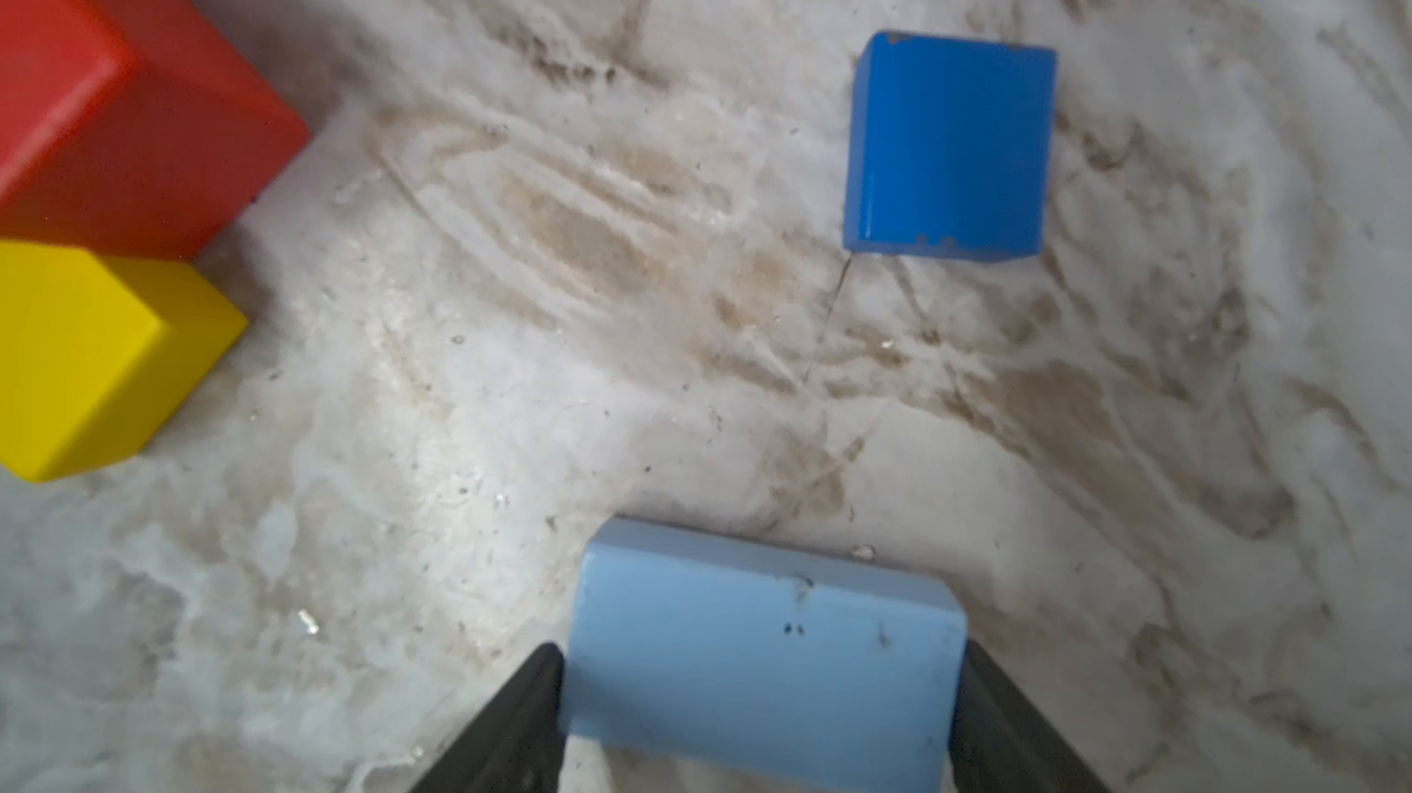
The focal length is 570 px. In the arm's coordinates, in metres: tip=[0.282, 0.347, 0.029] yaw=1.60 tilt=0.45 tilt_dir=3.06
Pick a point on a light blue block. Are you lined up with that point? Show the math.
Light blue block: pixel (750, 656)
Spot straight below the gripper: (751, 671)
Offset right in the image ≈ -0.001 m
Offset up in the image ≈ 0.006 m
Image right, in the arm's axes = (cos(yaw), sin(yaw)) = (cos(1.60), sin(1.60)) = (-0.029, 1.000)
Image up, in the arm's axes = (-sin(yaw), cos(yaw)) = (-1.000, -0.029)
Move = offset right · image right + offset up · image up = -0.001 · (-0.029, 1.000) + 0.006 · (-1.000, -0.029) = (-0.006, -0.001) m
Goal = tip + move = (0.282, 0.347) + (-0.006, -0.001) = (0.276, 0.346) m
Length of the move = √((-0.006)² + (-0.001)²) = 0.006 m
Lined up (within 0.02 m)? 0.006 < 0.02, so yes
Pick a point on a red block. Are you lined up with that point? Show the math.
Red block: pixel (129, 132)
Spot straight below the gripper: (751, 671)
Offset right in the image ≈ -0.082 m
Offset up in the image ≈ 0.078 m
Image right, in the arm's axes = (cos(yaw), sin(yaw)) = (cos(1.60), sin(1.60)) = (-0.029, 1.000)
Image up, in the arm's axes = (-sin(yaw), cos(yaw)) = (-1.000, -0.029)
Move = offset right · image right + offset up · image up = -0.082 · (-0.029, 1.000) + 0.078 · (-1.000, -0.029) = (-0.076, -0.084) m
Goal = tip + move = (0.282, 0.347) + (-0.076, -0.084) = (0.206, 0.263) m
Length of the move = √((-0.076)² + (-0.084)²) = 0.113 m
Lined up (within 0.02 m)? 0.113 ≥ 0.02, so no
